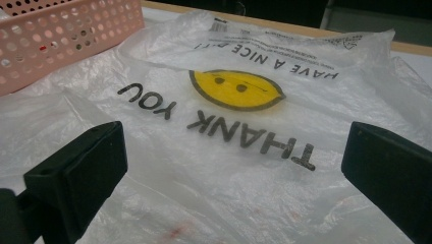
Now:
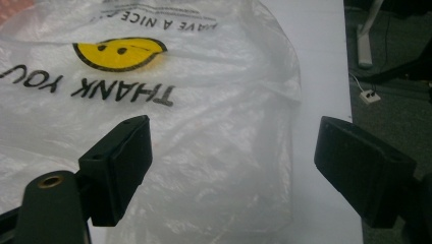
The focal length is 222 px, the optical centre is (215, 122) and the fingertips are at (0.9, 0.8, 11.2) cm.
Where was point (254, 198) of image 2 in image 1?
out of view
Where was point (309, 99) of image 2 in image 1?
out of view
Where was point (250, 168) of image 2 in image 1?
out of view
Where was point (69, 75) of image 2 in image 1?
[183, 103]
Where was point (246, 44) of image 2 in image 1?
[377, 104]
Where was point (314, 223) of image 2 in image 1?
out of view
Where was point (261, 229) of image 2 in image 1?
out of view
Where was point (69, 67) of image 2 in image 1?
[183, 94]
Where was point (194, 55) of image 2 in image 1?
[316, 106]
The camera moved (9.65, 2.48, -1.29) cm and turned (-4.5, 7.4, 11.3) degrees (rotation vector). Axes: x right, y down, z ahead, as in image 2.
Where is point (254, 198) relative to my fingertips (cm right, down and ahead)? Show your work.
Same point in image 1: out of view, so can't triangulate
Estimated depth: about 14.6 cm
Right of the camera = (x - centre x) * depth / focal length = (254 - 215) * 14.6 / 222 = 2.6 cm
Down from the camera = (y - centre y) * depth / focal length = (198 - 122) * 14.6 / 222 = 5.0 cm
From the fingertips = (right, down, depth) - fingertips = (2.6, 5.0, 14.6) - (0.9, 0.8, 11.2) = (1.7, 4.2, 3.4) cm
Between the fingers? no
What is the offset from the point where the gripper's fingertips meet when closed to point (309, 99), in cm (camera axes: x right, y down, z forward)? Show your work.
Same point in image 1: out of view, so can't triangulate
Estimated depth: about 20.8 cm
Right of the camera = (x - centre x) * depth / focal length = (309 - 215) * 20.8 / 222 = 8.8 cm
Down from the camera = (y - centre y) * depth / focal length = (99 - 122) * 20.8 / 222 = -2.2 cm
From the fingertips = (right, down, depth) - fingertips = (8.8, -2.2, 20.8) - (0.9, 0.8, 11.2) = (7.9, -3.0, 9.6) cm
Between the fingers? no
